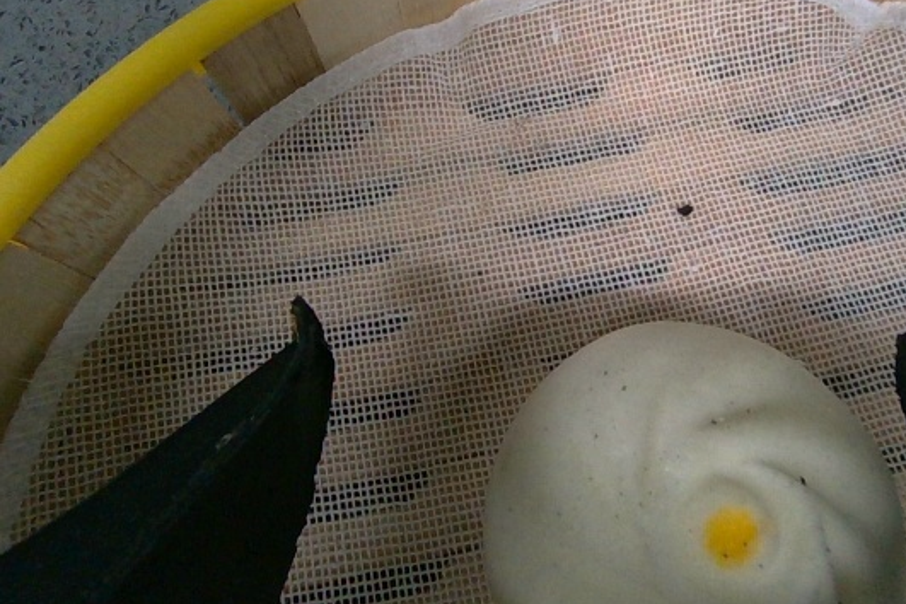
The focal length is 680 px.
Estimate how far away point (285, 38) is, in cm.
11.1
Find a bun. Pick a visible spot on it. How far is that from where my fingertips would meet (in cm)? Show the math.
Where the fingertips would meet: pixel (604, 355), depth ~ 10.2 cm
Bun: pixel (691, 473), depth ~ 8.1 cm
Ahead = object depth - fingertip depth = 8.1 - 10.2 = -2.1 cm
Right of the fingertips ~ 0.9 cm
Down from the fingertips ~ 1.0 cm
Straight-line distance = sqrt(ahead**2 + right**2 + down**2) = sqrt((-2.1)**2 + 0.9**2 + 1.0**2) = 2.5 cm
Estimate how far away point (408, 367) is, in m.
0.116
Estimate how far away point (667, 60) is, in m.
0.138
